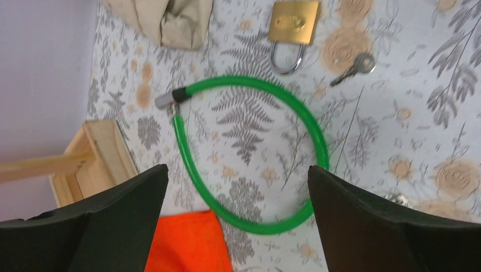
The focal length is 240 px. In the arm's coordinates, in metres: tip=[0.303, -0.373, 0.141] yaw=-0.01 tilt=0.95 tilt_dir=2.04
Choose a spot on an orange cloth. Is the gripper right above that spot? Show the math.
Orange cloth: pixel (189, 247)
Spot straight below the gripper: (306, 149)
Gap right in the image ≈ -0.176 m
Gap up in the image ≈ -0.162 m
Image right, in the arm's axes = (cos(yaw), sin(yaw)) = (cos(-0.01), sin(-0.01)) = (1.000, -0.010)
Image up, in the arm's axes = (-sin(yaw), cos(yaw)) = (0.010, 1.000)
Move = gap right × image right + gap up × image up = -0.176 × (1.000, -0.010) + (-0.162) × (0.010, 1.000) = (-0.178, -0.160) m
Goal = tip + move = (0.303, -0.373) + (-0.178, -0.160) = (0.125, -0.533) m
Distance to move = √((-0.178)² + (-0.160)²) = 0.239 m
Lined up (within 0.02 m)? 0.239 ≥ 0.02, so no
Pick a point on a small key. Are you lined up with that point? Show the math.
Small key: pixel (365, 62)
Spot straight below the gripper: (306, 149)
Gap right in the image ≈ 0.055 m
Gap up in the image ≈ 0.085 m
Image right, in the arm's axes = (cos(yaw), sin(yaw)) = (cos(-0.01), sin(-0.01)) = (1.000, -0.010)
Image up, in the arm's axes = (-sin(yaw), cos(yaw)) = (0.010, 1.000)
Move = gap right × image right + gap up × image up = 0.055 × (1.000, -0.010) + 0.085 × (0.010, 1.000) = (0.056, 0.084) m
Goal = tip + move = (0.303, -0.373) + (0.056, 0.084) = (0.359, -0.289) m
Distance to move = √(0.056² + 0.084²) = 0.101 m
Lined up (within 0.02 m)? 0.101 ≥ 0.02, so no
